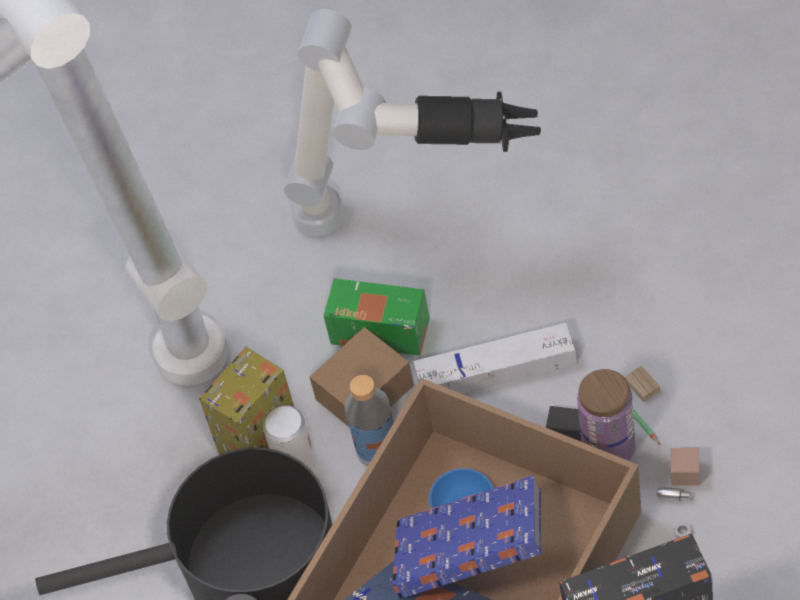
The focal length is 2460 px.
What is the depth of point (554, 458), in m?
3.07
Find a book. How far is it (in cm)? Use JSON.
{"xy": [467, 537], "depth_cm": 294.3}
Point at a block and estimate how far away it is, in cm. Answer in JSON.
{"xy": [642, 383], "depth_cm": 317.0}
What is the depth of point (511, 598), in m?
3.04
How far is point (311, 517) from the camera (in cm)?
312.9
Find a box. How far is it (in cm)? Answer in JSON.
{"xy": [357, 363], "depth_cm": 318.1}
